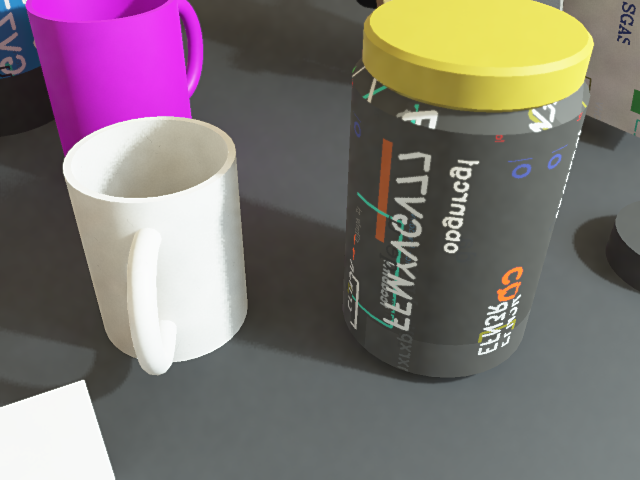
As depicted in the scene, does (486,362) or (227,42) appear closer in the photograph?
(486,362)

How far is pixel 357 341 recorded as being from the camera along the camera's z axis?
0.988 ft

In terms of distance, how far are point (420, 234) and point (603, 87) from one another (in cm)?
25.4

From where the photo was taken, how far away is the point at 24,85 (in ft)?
1.439

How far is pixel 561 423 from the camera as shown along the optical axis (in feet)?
0.874

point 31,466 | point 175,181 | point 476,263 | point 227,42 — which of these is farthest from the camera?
point 227,42

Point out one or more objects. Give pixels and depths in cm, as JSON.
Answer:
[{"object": "jar", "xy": [457, 175], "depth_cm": 21.7}]

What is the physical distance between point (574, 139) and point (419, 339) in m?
0.097

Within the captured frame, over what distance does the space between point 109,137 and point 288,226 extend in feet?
0.390

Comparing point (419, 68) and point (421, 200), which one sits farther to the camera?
point (421, 200)

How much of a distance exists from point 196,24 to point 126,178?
0.561 feet

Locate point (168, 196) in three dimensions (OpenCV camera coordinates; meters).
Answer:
(-0.055, -0.016, 0.242)

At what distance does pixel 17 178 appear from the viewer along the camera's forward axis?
0.407 metres

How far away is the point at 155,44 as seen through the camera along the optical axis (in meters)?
0.352

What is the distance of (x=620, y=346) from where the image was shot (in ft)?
0.985

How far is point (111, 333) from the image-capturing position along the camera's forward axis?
0.961ft

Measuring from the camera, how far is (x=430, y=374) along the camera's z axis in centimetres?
27.6

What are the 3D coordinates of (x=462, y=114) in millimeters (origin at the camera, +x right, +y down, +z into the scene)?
(45, -40, 209)
